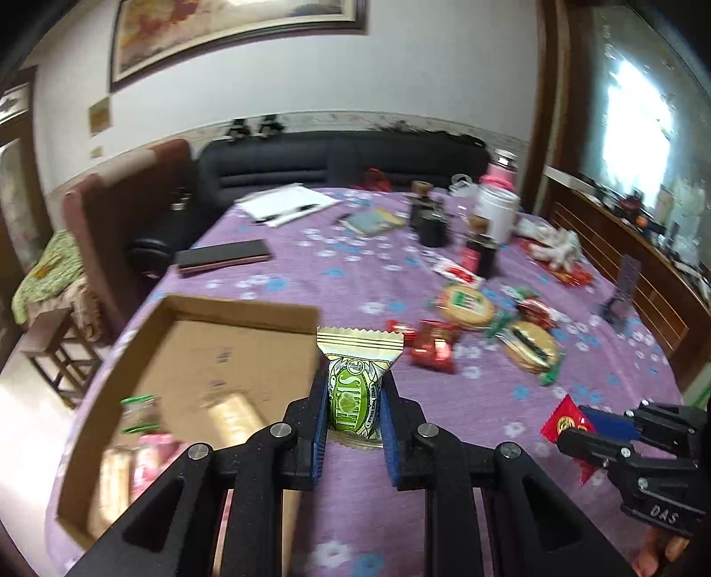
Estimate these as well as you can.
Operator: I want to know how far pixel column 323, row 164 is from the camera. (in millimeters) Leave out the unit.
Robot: 1324
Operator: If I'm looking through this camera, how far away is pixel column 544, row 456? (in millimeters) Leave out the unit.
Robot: 183
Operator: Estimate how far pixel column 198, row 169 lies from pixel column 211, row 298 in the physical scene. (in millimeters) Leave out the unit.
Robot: 1468
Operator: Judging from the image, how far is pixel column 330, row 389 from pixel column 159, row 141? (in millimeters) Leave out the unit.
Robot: 2157
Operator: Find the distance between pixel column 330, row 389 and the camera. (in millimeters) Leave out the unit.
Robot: 104
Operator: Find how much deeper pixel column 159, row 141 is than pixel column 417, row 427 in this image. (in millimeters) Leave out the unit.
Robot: 1222
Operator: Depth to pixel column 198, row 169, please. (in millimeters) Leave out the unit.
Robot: 1275
